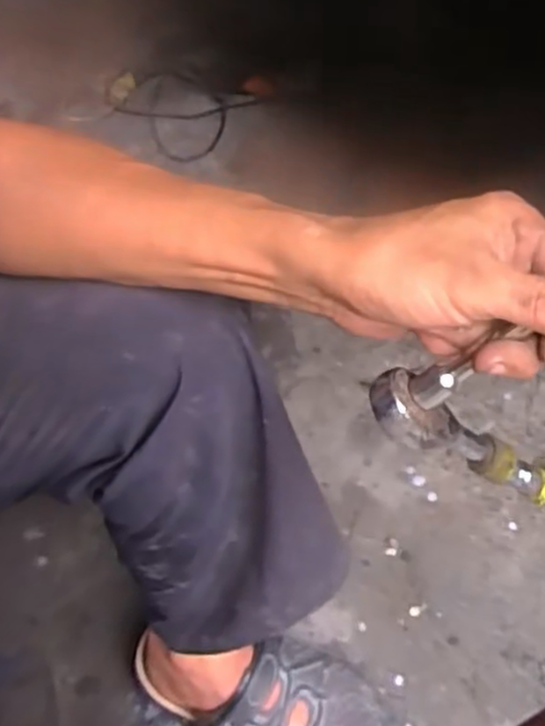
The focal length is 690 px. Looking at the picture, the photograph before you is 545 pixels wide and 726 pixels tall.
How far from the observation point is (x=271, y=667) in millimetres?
673

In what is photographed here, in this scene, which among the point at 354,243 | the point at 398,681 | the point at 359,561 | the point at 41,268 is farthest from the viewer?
the point at 359,561

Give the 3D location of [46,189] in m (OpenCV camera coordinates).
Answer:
(-0.118, -0.093, 0.366)

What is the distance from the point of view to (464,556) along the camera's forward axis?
78.1cm

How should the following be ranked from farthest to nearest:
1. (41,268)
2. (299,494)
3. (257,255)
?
(299,494) > (41,268) > (257,255)

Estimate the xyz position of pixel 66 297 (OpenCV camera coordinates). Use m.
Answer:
(-0.112, -0.040, 0.396)

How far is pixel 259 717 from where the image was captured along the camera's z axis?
26.40 inches

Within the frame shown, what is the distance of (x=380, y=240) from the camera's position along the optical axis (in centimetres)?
29.5

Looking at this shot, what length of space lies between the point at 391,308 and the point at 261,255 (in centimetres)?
7.0

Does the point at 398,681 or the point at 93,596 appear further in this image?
the point at 93,596

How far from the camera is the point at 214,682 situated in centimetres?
66.8

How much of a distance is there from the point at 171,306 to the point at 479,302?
181mm

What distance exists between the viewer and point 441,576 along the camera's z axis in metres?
0.773

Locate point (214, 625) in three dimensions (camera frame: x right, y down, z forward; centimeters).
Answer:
(-4.2, 20.1, 62.8)

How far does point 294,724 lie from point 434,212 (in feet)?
1.719

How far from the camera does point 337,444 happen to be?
888 millimetres

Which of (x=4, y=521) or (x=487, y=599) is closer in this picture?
(x=487, y=599)

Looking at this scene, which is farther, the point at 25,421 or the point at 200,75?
the point at 200,75

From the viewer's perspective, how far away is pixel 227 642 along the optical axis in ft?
2.096

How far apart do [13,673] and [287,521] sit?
0.204m

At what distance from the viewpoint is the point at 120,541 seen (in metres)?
0.522

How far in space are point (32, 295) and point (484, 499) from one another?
1.908ft

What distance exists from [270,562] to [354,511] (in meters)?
0.274
